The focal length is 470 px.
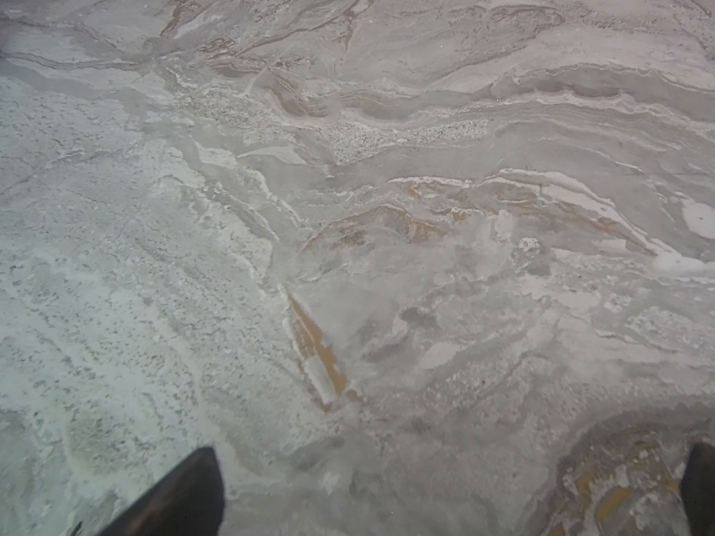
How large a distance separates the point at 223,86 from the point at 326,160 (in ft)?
0.330

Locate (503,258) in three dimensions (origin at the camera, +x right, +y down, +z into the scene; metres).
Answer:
(0.067, -0.004, 0.204)

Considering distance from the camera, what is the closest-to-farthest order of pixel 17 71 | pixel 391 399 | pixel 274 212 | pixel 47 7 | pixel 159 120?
pixel 391 399, pixel 274 212, pixel 159 120, pixel 17 71, pixel 47 7

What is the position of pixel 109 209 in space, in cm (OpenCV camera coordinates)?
(-12.0, -2.9, 25.9)

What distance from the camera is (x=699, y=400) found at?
0.157 metres

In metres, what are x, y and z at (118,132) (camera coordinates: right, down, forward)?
(-0.134, -0.076, 0.294)

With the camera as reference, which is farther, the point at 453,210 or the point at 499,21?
the point at 499,21

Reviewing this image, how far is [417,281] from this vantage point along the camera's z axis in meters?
0.205

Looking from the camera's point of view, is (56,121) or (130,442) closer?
(130,442)

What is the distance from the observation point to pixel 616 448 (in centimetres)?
15.5

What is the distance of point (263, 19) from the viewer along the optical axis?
0.349m

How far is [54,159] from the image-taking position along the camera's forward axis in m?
0.287

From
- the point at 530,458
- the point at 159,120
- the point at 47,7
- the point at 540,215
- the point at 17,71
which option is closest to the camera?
the point at 530,458

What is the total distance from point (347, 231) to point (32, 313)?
0.134m

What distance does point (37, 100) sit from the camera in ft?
1.060

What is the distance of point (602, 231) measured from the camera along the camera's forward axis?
20.1 centimetres

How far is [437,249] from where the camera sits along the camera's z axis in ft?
0.697

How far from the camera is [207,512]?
4.30 inches

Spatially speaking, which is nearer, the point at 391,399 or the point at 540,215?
the point at 391,399

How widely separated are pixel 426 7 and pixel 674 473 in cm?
31.6

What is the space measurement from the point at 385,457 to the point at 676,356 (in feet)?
0.377

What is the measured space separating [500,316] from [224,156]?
0.562 ft

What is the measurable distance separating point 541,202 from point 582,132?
58mm
